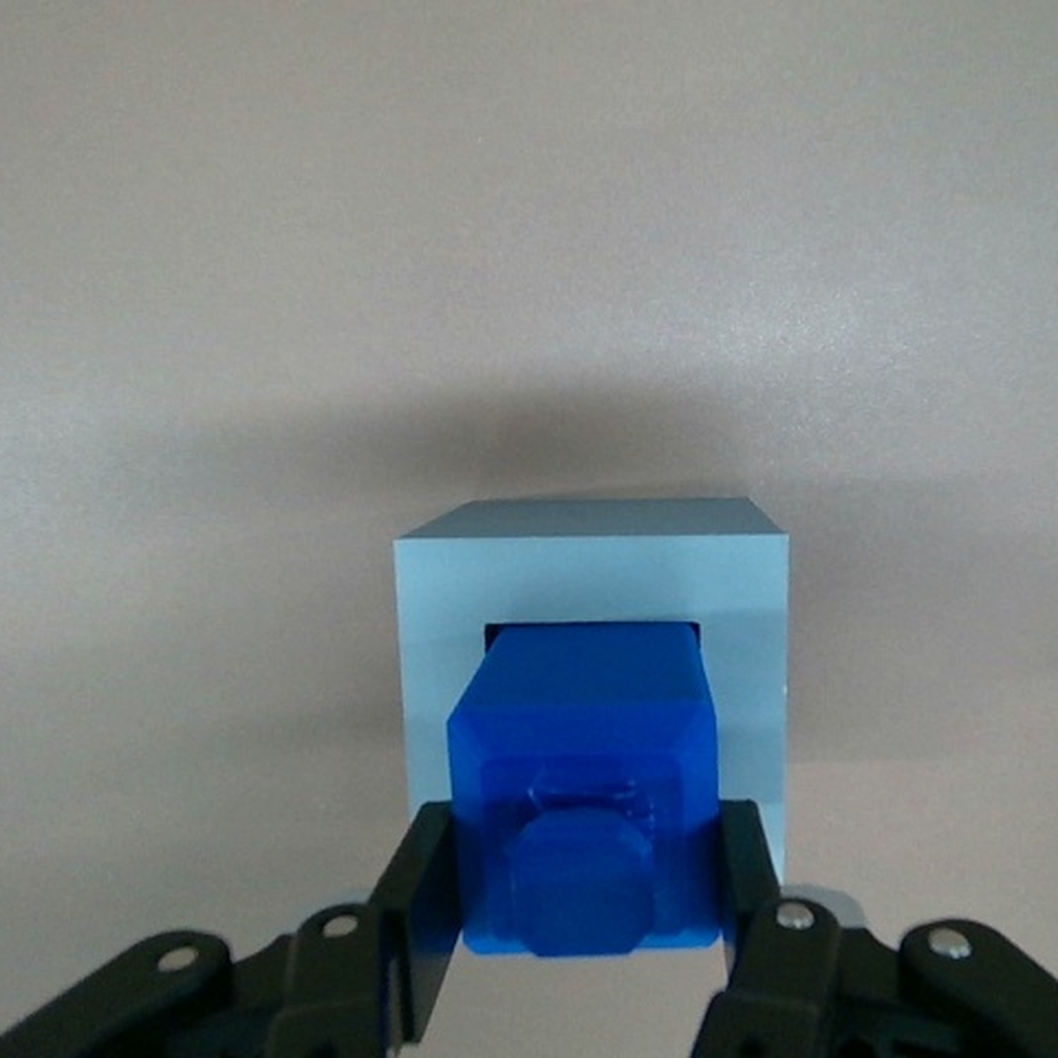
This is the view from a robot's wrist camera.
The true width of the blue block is 0.04 meters.
